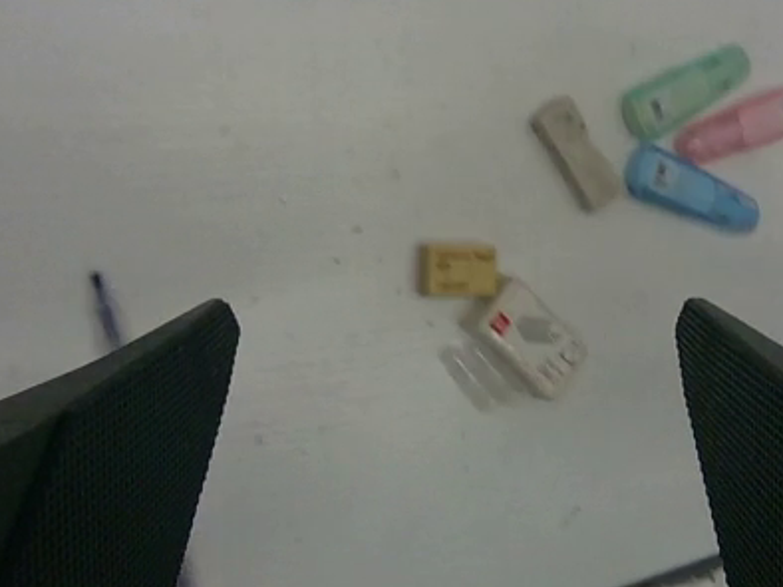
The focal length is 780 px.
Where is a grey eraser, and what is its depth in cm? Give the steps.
Pixel: (575, 152)
Endpoints: (544, 103), (609, 203)
Span in pixels = sqrt((609 - 544)^2 + (203 - 103)^2) = 119 px
Physical span ≈ 5.7 cm
Distance = focal length * physical span / span in pixels = 780 * 5.7 / 119 = 37.4 cm
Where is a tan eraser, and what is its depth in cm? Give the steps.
Pixel: (460, 269)
Endpoints: (418, 269), (497, 269)
Span in pixels = 497 - 418 = 79 px
Physical span ≈ 3.6 cm
Distance = focal length * physical span / span in pixels = 780 * 3.6 / 79 = 35.5 cm
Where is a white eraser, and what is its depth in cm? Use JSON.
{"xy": [527, 339], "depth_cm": 34.3}
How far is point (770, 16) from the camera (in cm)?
43.4
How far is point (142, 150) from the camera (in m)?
0.287
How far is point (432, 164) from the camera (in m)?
0.339
